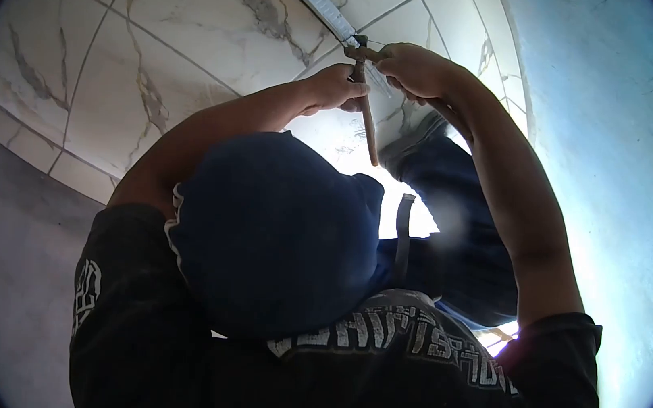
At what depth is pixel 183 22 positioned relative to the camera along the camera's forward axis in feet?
0.918

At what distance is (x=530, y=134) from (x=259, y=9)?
79.6cm

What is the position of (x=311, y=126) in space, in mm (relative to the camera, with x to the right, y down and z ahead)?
(-34, -179, 552)

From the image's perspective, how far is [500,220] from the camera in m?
0.243

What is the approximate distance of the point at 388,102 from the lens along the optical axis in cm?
52.4

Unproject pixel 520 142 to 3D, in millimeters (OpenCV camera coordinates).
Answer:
(208, -65, 200)

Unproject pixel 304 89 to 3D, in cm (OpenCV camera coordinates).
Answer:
(-3.0, -15.6, 31.4)

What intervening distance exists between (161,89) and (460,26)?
2.059ft

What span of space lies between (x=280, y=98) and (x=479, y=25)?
49.4 cm

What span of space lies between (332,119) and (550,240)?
0.487 meters

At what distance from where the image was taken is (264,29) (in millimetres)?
338

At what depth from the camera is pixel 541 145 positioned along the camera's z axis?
505 mm

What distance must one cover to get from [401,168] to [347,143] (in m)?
0.151

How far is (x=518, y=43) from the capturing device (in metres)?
0.304

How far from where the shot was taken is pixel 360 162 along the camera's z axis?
659 mm

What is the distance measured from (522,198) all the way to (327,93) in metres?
0.287

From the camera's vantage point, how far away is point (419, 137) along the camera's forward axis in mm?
587

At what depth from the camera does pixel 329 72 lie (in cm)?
33.5
